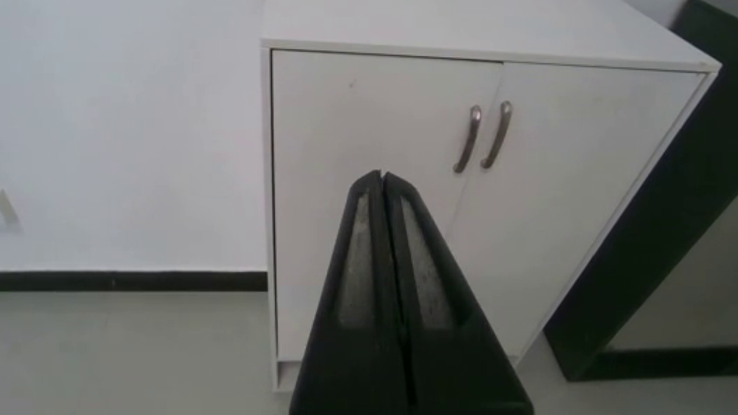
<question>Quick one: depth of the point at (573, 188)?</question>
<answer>58.2 centimetres</answer>
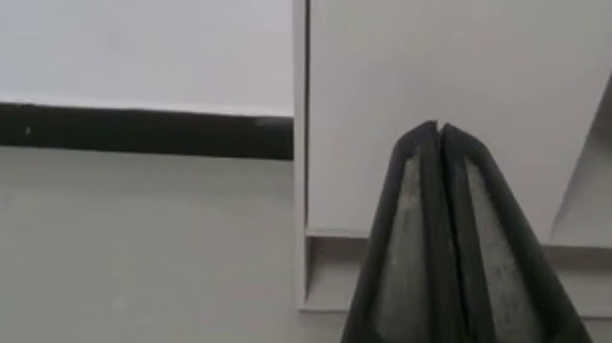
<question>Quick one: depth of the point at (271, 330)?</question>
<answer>67.0 centimetres</answer>
